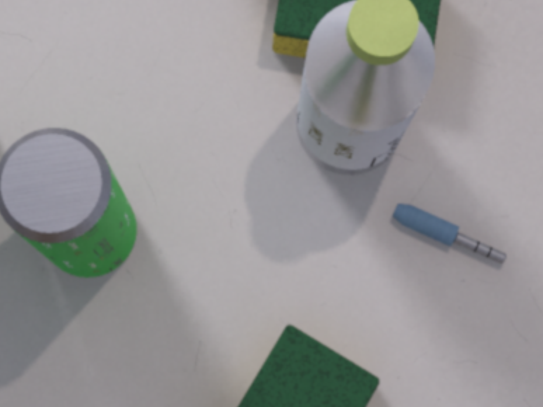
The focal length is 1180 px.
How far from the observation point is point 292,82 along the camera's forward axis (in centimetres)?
67.5

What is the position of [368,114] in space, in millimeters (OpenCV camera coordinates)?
(45, -41, 545)

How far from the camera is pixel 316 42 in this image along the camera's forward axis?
0.548m

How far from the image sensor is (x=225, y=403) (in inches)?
25.24

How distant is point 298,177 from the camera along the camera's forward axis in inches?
26.18

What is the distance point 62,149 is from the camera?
528 mm

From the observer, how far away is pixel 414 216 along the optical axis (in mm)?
650

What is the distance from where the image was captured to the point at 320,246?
0.658 m

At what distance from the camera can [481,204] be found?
0.664 metres

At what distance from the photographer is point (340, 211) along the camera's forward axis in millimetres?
662
